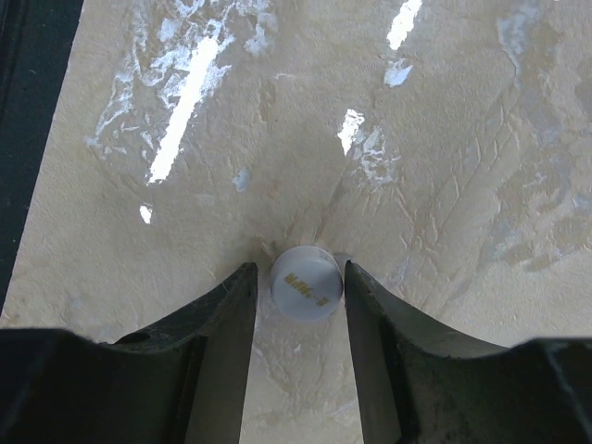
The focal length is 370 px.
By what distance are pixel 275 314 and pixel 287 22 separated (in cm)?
11.6

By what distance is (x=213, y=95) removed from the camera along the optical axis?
0.438ft

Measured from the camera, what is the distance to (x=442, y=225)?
153mm

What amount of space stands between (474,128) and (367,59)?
0.05 m

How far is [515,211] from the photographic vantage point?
0.500 ft

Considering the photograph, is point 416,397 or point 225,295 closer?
point 416,397

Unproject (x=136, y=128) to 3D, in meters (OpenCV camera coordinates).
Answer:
(-0.059, -0.035, 0.136)

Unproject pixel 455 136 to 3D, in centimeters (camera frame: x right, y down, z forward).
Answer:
(6.3, -3.4, 14.2)

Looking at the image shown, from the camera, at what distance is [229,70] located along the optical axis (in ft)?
0.43

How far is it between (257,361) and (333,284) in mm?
59

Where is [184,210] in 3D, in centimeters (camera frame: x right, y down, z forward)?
(-4.4, -0.4, 14.6)

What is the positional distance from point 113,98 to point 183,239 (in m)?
0.06

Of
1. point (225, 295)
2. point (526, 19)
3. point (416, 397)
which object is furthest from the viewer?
point (526, 19)

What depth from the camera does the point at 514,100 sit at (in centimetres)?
13.9

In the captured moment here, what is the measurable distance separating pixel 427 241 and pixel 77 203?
0.14m

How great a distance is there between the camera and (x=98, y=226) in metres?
0.15

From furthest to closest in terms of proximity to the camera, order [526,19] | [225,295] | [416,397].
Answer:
[526,19], [225,295], [416,397]

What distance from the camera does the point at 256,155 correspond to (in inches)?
5.54

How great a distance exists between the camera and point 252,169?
0.467 feet

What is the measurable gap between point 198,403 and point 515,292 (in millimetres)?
154

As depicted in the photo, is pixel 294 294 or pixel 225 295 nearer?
pixel 225 295

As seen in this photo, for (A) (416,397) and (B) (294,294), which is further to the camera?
(B) (294,294)

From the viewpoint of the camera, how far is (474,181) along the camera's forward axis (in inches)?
5.81
